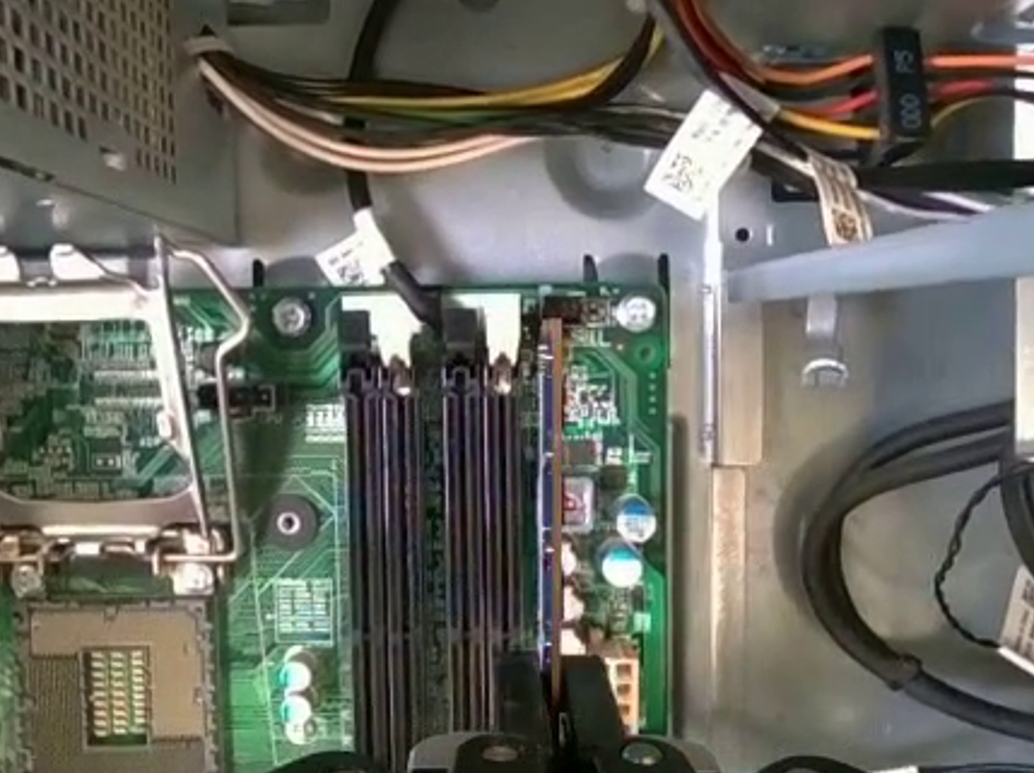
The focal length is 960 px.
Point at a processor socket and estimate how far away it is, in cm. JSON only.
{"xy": [112, 692], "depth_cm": 20.2}
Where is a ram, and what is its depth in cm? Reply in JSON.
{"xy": [555, 499], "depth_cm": 19.5}
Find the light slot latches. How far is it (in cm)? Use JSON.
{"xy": [488, 311], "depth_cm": 18.1}
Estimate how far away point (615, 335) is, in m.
0.200
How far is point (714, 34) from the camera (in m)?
0.160
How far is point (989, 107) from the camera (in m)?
0.201
